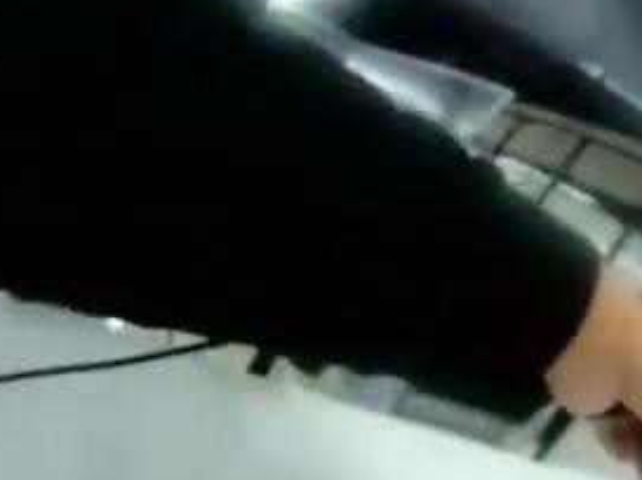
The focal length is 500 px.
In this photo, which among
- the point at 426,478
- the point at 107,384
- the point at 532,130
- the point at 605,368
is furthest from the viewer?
the point at 532,130

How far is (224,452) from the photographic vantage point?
1.201 ft

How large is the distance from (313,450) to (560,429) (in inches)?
103.71

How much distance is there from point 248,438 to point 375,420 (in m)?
0.207

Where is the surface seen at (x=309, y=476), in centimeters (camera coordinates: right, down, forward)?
(-1.6, 19.7, 39.2)

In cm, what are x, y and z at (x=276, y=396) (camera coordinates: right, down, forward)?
(-4.8, 15.4, 48.8)

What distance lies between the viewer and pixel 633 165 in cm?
380.5

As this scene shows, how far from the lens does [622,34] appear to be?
408mm

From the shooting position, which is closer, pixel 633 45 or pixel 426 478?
pixel 633 45

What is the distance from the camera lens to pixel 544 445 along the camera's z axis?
8.162ft

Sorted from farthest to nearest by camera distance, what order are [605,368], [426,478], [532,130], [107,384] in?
1. [532,130]
2. [426,478]
3. [107,384]
4. [605,368]

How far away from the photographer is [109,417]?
33.4cm

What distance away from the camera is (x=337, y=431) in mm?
487

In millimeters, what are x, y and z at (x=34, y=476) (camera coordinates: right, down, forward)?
(-187, 124, 248)

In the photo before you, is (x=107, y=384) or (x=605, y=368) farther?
(x=107, y=384)

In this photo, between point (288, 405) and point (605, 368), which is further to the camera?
point (288, 405)

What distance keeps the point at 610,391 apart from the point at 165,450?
0.987 ft

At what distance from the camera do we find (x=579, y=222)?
159.03 inches

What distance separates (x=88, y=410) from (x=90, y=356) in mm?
68

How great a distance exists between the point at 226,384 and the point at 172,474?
0.150 metres

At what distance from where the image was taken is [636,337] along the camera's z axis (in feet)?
0.658

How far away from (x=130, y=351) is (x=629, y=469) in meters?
2.682

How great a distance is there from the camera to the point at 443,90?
1.687 ft
